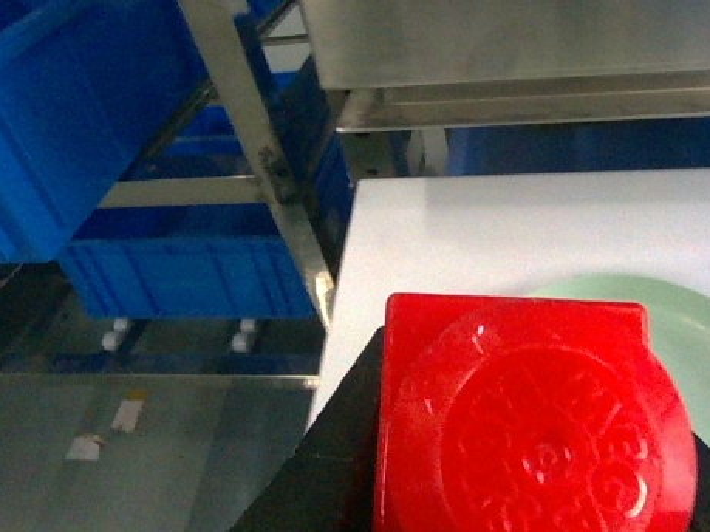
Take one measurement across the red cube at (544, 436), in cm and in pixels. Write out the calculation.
Physical size ≈ 3.4 cm
Edges: (379, 430), (693, 442)
Size in the image = √((693 - 379)² + (442 - 430)²) = 314 px
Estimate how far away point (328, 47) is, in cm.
35.6
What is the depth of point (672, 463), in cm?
6.6
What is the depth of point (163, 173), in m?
0.636
